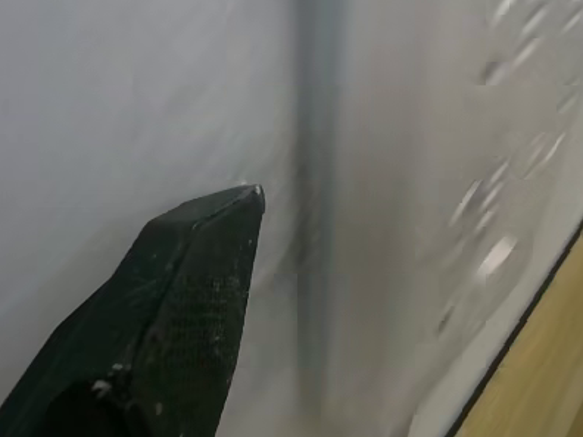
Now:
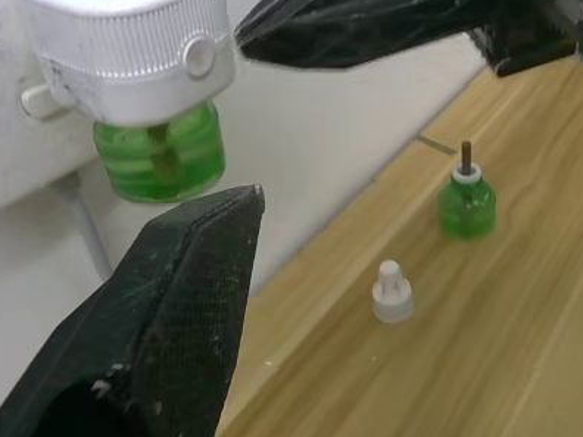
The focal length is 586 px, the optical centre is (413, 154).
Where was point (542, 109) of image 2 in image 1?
out of view
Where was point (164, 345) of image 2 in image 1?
on the gripper
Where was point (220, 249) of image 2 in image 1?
on the gripper
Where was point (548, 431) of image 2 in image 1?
out of view
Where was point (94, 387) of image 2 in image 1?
on the gripper
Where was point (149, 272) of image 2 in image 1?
on the gripper
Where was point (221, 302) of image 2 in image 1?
on the gripper
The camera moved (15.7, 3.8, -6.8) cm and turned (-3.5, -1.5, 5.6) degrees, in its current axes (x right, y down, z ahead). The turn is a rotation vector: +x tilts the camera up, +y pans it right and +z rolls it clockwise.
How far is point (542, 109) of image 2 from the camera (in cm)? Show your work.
Match in image 1: out of view, so can't triangulate
Estimated depth ≈ 56.6 cm
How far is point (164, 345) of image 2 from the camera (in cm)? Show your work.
Match in image 1: it moves with the camera, so can't triangulate
Estimated depth ≈ 6.4 cm
